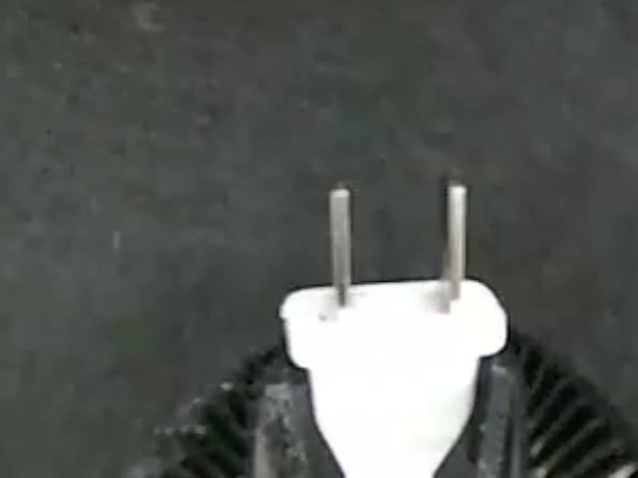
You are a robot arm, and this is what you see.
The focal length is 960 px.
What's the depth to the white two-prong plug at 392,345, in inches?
Looks like 4.6 inches.
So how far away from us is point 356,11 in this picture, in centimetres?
Approximately 13.0 centimetres.
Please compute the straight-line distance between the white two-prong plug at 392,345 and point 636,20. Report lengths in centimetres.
Roughly 5.8 centimetres.
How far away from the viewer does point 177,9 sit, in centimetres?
The depth is 13.0 centimetres.
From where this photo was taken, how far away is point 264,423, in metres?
0.111 metres.
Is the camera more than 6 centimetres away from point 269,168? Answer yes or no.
Yes.
